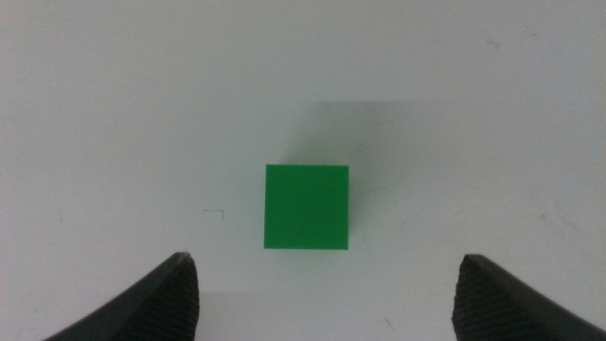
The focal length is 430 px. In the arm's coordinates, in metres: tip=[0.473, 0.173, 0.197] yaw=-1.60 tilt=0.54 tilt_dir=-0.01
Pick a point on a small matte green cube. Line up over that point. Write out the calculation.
Small matte green cube: pixel (307, 220)
Where the gripper would land: (316, 267)
Gap right in the image ≈ -0.005 m
Gap up in the image ≈ 0.029 m
Image right, in the arm's axes = (cos(yaw), sin(yaw)) = (cos(-1.60), sin(-1.60)) = (-0.029, -1.000)
Image up, in the arm's axes = (-sin(yaw), cos(yaw)) = (1.000, -0.029)
Move = gap right × image right + gap up × image up = -0.005 × (-0.029, -1.000) + 0.029 × (1.000, -0.029) = (0.029, 0.004) m
Target = tip + move = (0.473, 0.173) + (0.029, 0.004) = (0.502, 0.177) m
Length of the move = √(0.029² + 0.004²) = 0.029 m
Lined up before the move (within 0.02 m)? 0.029 ≥ 0.02, so no
